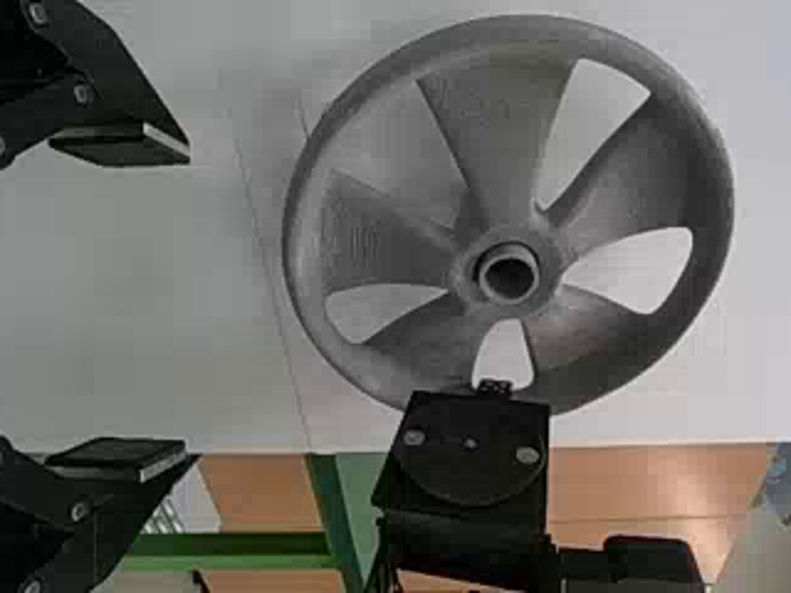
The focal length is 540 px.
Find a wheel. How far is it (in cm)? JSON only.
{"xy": [490, 67], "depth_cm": 27.8}
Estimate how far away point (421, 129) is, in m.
0.39
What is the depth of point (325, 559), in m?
0.75
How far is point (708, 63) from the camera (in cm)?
36.4
